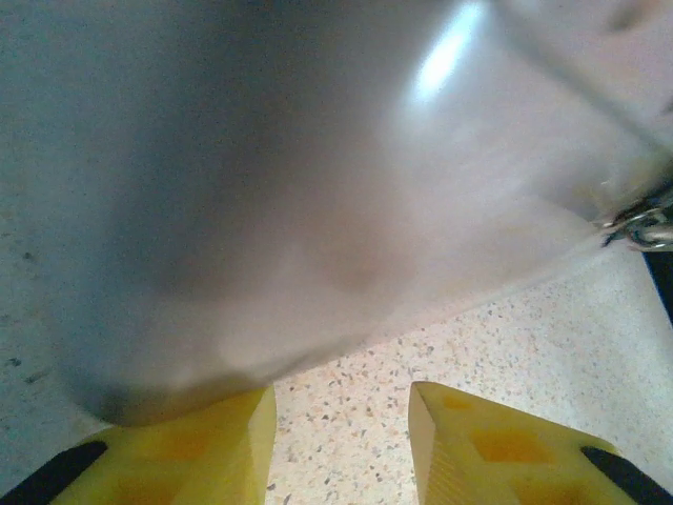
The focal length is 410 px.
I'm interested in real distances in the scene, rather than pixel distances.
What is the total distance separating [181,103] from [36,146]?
46mm

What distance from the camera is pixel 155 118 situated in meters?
0.11

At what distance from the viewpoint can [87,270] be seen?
0.377 feet

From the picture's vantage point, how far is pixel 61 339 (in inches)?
4.24

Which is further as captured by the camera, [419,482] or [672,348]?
[672,348]

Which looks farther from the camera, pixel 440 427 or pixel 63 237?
pixel 63 237

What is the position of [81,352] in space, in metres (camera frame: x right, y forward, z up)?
(-0.069, 0.109, -0.027)

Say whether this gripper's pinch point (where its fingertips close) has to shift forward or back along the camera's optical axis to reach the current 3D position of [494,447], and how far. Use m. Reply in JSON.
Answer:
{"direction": "back", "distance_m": 0.021}

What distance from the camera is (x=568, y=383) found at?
29.9cm

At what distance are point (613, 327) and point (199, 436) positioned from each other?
1.486ft

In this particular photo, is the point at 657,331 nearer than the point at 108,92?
No

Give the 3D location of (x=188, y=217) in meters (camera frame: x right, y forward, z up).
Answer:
(-0.041, 0.112, 0.010)

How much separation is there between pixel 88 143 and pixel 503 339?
9.50 inches

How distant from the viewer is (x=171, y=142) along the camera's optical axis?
0.354ft

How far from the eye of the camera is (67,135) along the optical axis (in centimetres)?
11.4

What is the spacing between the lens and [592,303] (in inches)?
15.22

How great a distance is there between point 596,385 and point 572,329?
0.05m

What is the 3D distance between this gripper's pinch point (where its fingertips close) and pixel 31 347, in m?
0.08

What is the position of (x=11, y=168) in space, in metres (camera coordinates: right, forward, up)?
(-0.090, 0.112, 0.023)

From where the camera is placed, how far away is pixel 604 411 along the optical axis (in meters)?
0.33

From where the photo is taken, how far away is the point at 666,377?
0.47m

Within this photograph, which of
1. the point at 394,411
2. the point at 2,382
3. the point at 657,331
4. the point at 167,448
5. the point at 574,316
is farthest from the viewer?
the point at 657,331

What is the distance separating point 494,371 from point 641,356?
1.027 feet

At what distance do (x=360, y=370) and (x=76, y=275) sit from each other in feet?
0.36

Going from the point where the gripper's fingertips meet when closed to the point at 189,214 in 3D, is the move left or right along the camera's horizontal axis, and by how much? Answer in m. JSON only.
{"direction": "left", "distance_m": 0.041}

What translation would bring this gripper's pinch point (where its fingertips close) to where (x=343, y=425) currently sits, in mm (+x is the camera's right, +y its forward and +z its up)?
(1, 65, -33)

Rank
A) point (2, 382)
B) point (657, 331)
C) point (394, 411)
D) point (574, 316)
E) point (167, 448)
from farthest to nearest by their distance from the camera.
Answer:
point (657, 331) → point (574, 316) → point (394, 411) → point (2, 382) → point (167, 448)
